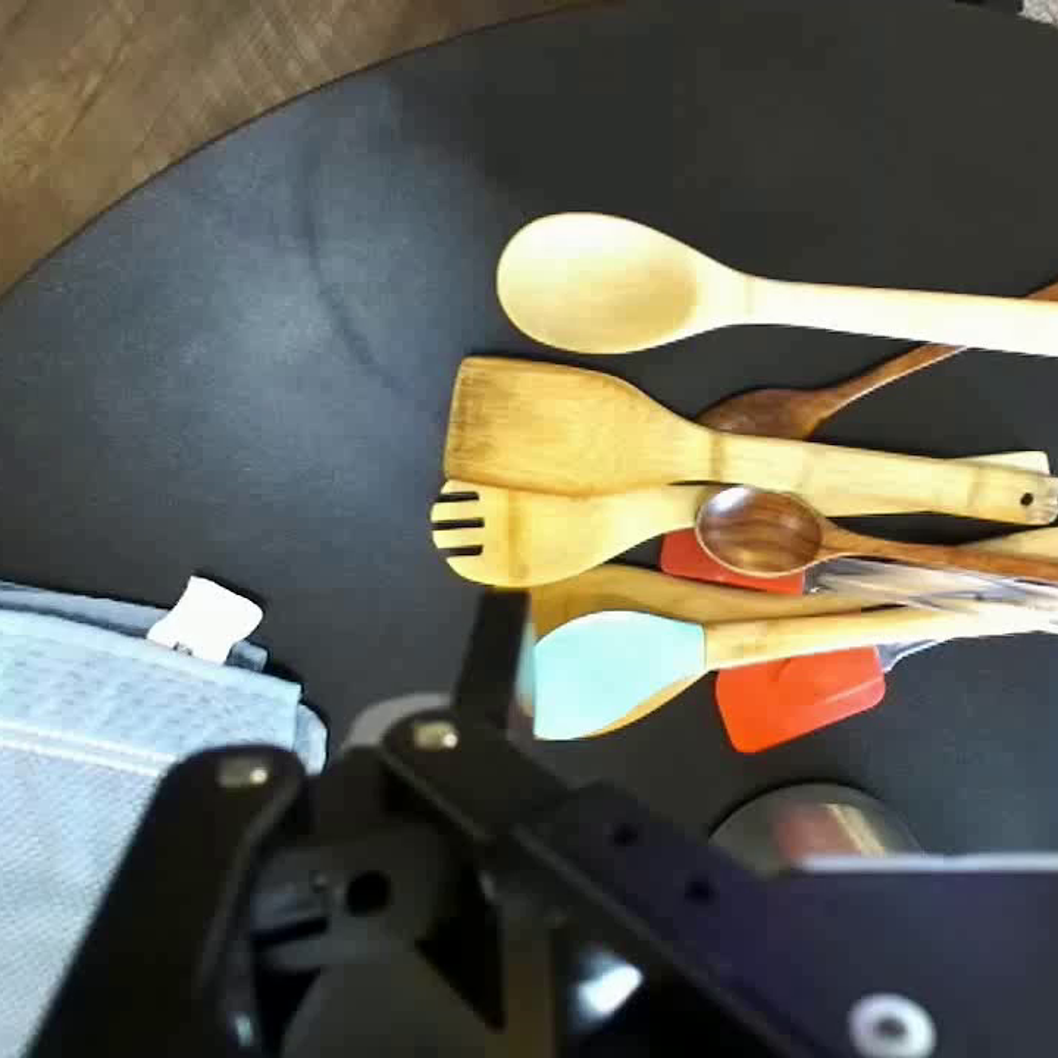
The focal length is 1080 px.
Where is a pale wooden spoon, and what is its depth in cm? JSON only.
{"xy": [604, 284], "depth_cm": 48.8}
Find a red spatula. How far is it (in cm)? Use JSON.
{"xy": [795, 697], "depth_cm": 55.2}
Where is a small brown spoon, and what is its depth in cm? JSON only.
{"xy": [758, 532], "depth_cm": 50.9}
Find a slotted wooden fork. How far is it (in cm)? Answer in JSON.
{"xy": [523, 541], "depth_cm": 50.9}
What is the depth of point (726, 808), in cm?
56.6
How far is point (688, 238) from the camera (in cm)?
48.9
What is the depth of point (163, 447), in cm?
48.2
